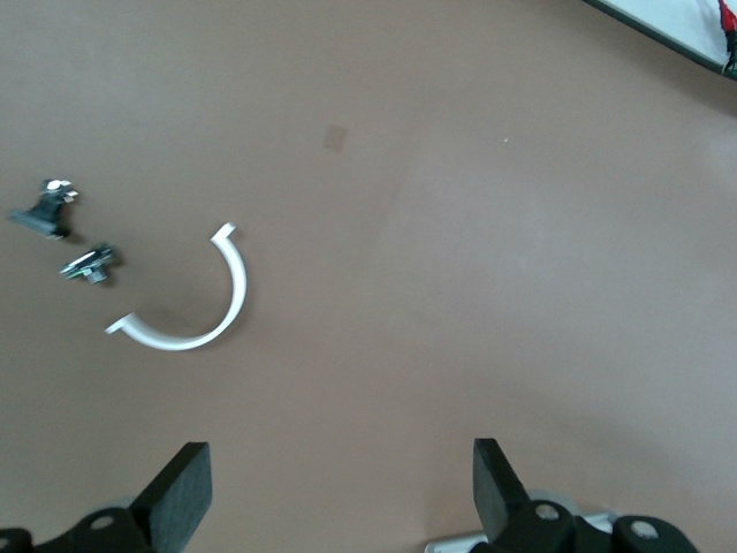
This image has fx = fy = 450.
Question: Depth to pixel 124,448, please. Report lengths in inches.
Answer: around 22.8 inches

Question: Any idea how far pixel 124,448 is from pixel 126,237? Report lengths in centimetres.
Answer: around 27.5 centimetres

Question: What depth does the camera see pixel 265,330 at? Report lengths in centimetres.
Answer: around 57.3 centimetres

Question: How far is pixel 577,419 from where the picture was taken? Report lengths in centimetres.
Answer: around 62.3 centimetres

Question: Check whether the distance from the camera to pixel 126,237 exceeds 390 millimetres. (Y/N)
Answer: Y

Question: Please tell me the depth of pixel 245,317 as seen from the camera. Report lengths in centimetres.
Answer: around 56.9 centimetres

